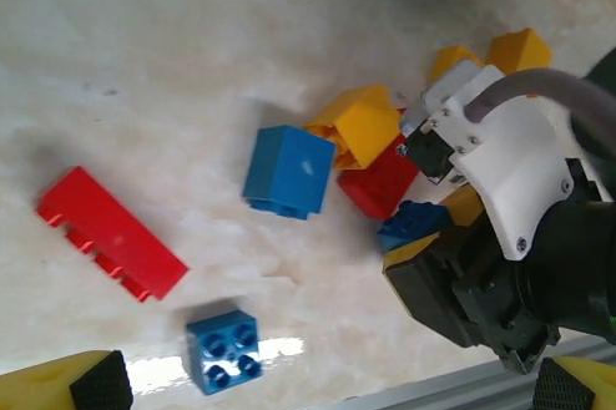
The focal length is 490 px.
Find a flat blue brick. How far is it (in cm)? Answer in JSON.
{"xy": [225, 348], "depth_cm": 23.9}
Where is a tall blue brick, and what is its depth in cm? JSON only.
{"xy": [289, 170], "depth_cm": 24.3}
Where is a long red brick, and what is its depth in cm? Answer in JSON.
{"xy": [111, 233], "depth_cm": 19.9}
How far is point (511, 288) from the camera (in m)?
0.211
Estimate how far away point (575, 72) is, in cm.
43.7
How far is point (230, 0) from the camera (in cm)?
25.4
